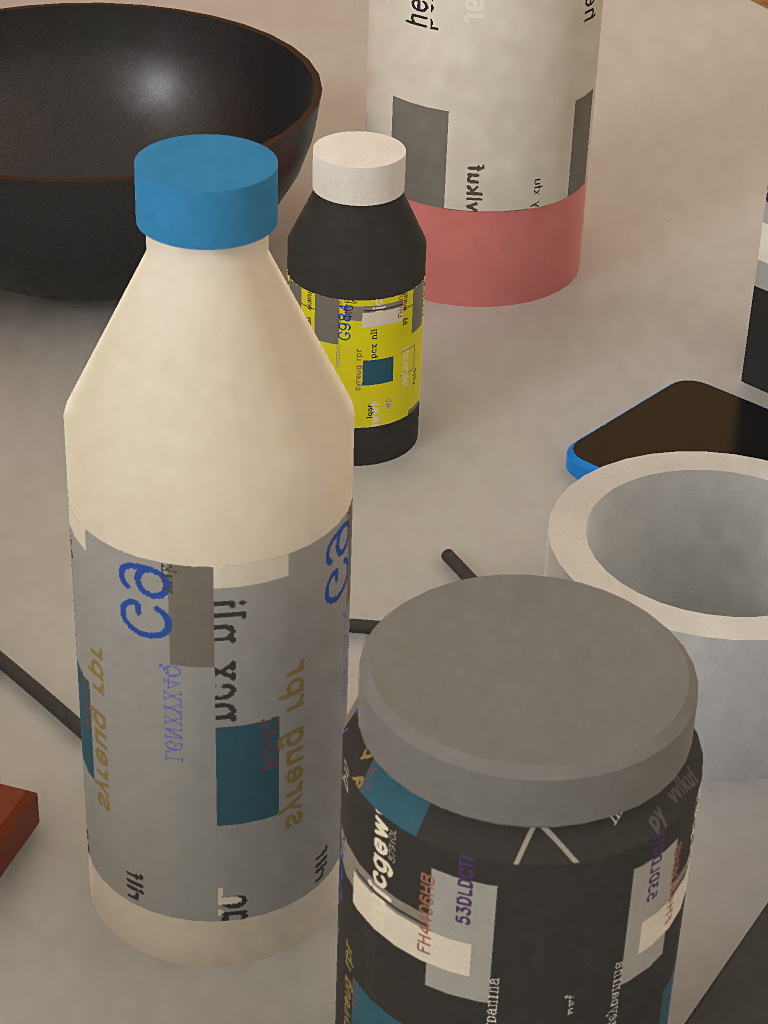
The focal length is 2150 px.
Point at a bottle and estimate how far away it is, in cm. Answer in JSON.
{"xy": [364, 284], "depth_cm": 69.3}
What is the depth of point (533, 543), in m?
0.693
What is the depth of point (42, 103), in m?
0.901
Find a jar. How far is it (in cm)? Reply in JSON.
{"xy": [516, 809], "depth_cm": 39.9}
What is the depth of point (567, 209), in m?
0.829
